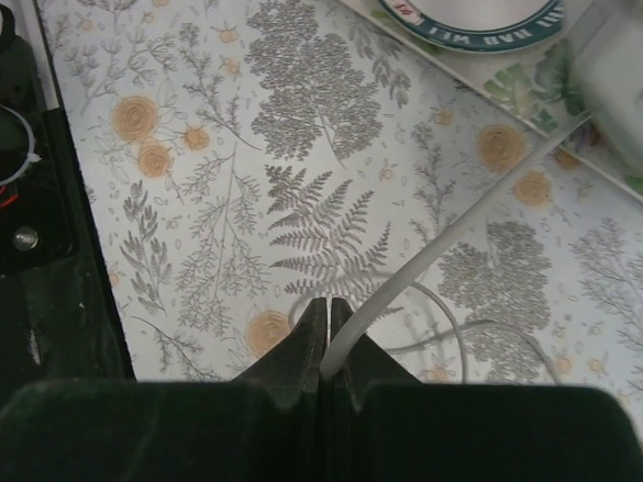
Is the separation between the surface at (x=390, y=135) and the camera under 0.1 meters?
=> no
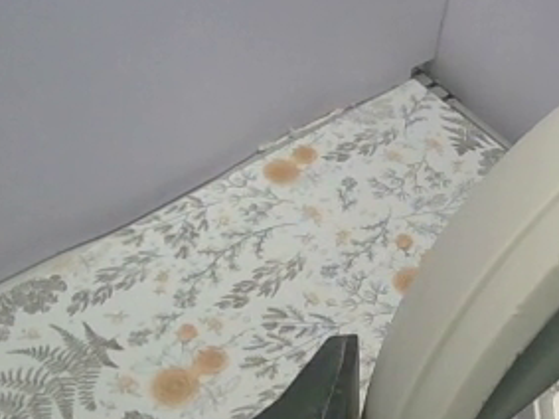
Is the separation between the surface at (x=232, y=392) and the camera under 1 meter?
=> yes
